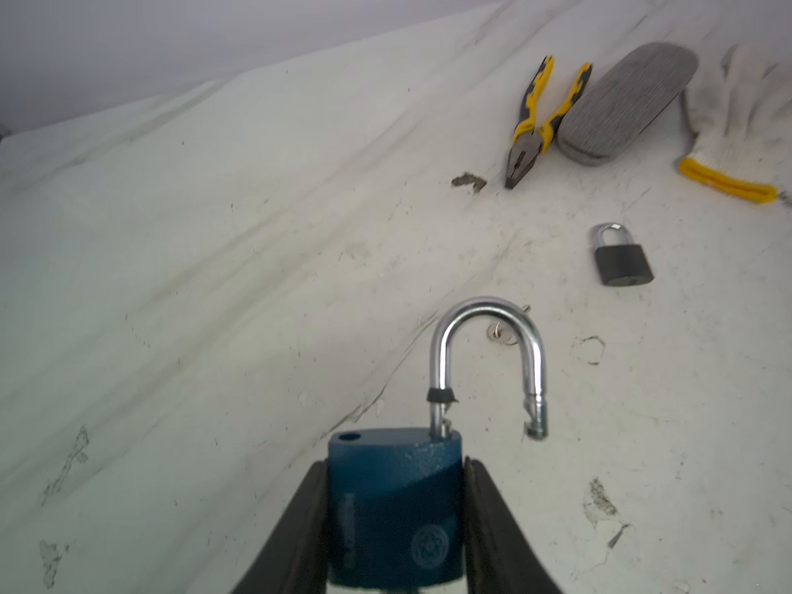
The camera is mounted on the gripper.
Question: Which is further off, the padlock seen at [622, 267] or the white knit glove?
Answer: white knit glove

Question: Would the padlock seen at [622, 267] go between two walls 0.68 inches apart?
Answer: Nope.

Question: How far apart are the padlock seen at [622, 267] and the white knit glove seen at [741, 104] in real space, point to point, in inches?
Answer: 8.4

Question: Please tell me the depth of the grey pouch as seen from the camera. Report lengths in inches.
Answer: 11.6

